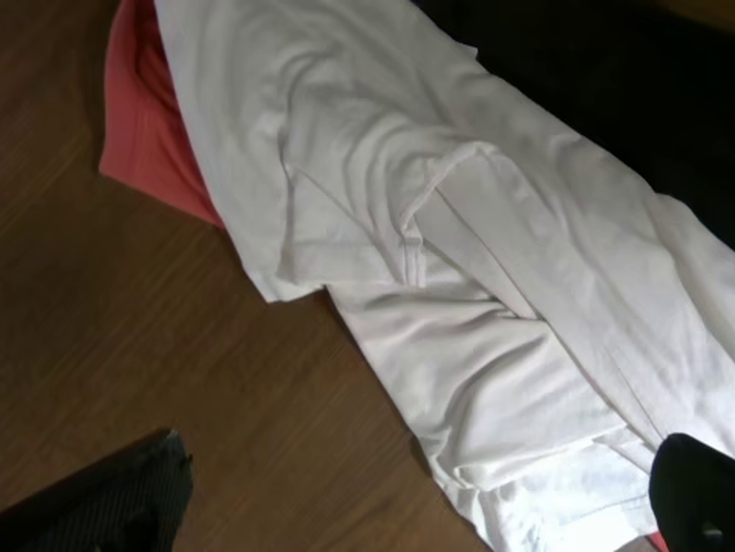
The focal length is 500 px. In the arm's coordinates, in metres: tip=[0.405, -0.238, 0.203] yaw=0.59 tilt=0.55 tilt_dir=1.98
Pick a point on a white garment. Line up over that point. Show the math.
White garment: at (571, 331)
Going straight down, the gripper lands at: (381, 371)
Gap right in the image: about 0.105 m
Gap up in the image: about 0.024 m
Image right, in the arm's axes = (cos(yaw), sin(yaw)) = (cos(0.59), sin(0.59)) = (0.831, 0.556)
Image up, in the arm's axes = (-sin(yaw), cos(yaw)) = (-0.556, 0.831)
Move = gap right * image right + gap up * image up = 0.105 * (0.831, 0.556) + 0.024 * (-0.556, 0.831) = (0.074, 0.078) m
Goal = tip + move = (0.405, -0.238) + (0.074, 0.078) = (0.479, -0.160) m
Length of the move = sqrt(0.074^2 + 0.078^2) = 0.108 m
Lined up before the move (within 0.02 m)? 0.108 >= 0.02, so no
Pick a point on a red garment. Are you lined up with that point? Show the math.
Red garment: at (146, 160)
Going straight down, the gripper lands at: (381, 371)
Gap right in the image: about -0.140 m
Gap up in the image: about 0.120 m
Image right, in the arm's axes = (cos(yaw), sin(yaw)) = (cos(0.59), sin(0.59)) = (0.831, 0.556)
Image up, in the arm's axes = (-sin(yaw), cos(yaw)) = (-0.556, 0.831)
Move = gap right * image right + gap up * image up = -0.140 * (0.831, 0.556) + 0.120 * (-0.556, 0.831) = (-0.183, 0.022) m
Goal = tip + move = (0.405, -0.238) + (-0.183, 0.022) = (0.222, -0.216) m
Length of the move = sqrt((-0.183)^2 + 0.022^2) = 0.184 m
Lined up (within 0.02 m)? 0.184 >= 0.02, so no
